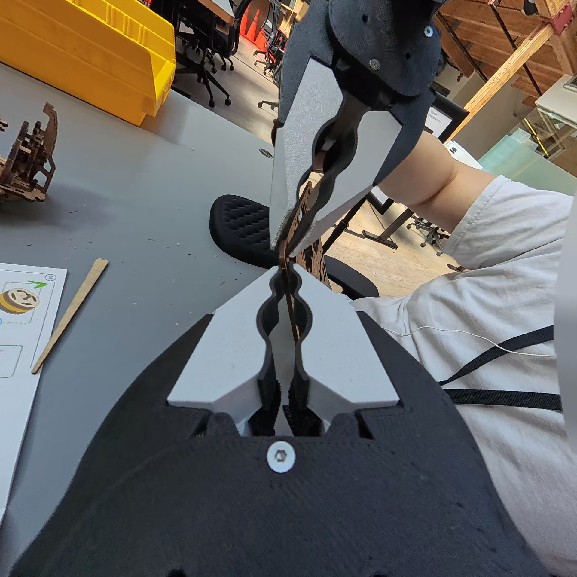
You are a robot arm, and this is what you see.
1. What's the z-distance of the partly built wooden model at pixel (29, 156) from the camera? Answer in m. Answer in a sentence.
The distance between the lens and the partly built wooden model at pixel (29, 156) is 0.187 m.
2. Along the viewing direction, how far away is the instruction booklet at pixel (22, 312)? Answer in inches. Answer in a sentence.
The instruction booklet at pixel (22, 312) sits 6.6 in from the camera.
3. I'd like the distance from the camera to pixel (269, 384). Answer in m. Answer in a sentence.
Pixel (269, 384) appears at a camera distance of 0.078 m.
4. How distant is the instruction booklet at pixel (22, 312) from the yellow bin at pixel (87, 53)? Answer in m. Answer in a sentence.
The Euclidean distance from the yellow bin at pixel (87, 53) to the instruction booklet at pixel (22, 312) measures 0.333 m.
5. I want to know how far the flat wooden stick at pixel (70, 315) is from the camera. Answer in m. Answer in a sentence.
The range from the camera to the flat wooden stick at pixel (70, 315) is 0.178 m.
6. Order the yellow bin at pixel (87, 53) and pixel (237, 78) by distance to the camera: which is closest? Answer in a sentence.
Of the yellow bin at pixel (87, 53) and pixel (237, 78), the camera is closer to the yellow bin at pixel (87, 53).
